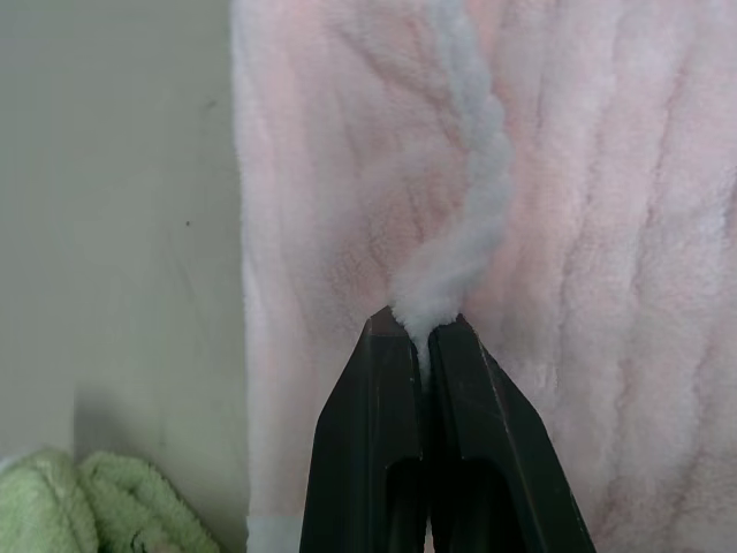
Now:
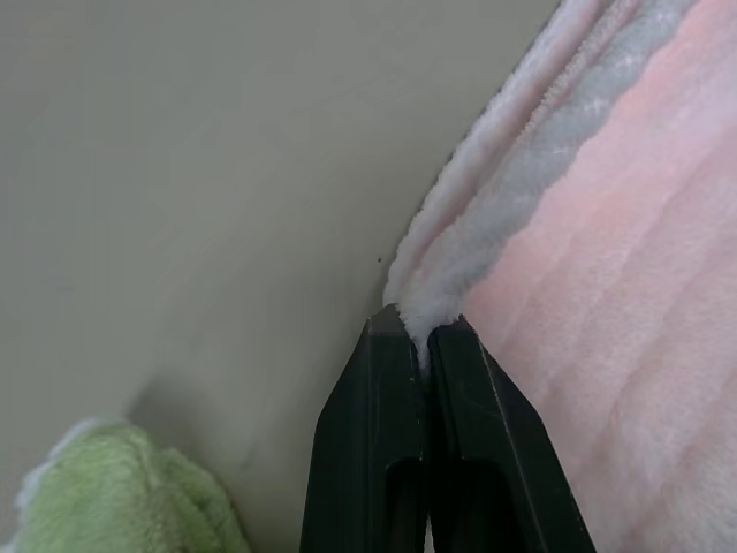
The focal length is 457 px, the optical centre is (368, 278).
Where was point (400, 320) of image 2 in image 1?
on the gripper
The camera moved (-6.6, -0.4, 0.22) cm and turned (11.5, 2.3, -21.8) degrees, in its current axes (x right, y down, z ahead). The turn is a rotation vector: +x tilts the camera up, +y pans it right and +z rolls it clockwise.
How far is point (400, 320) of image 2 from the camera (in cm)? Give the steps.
In image 1: it moves with the camera, so can't triangulate
Depth by eye ~ 7.9 cm
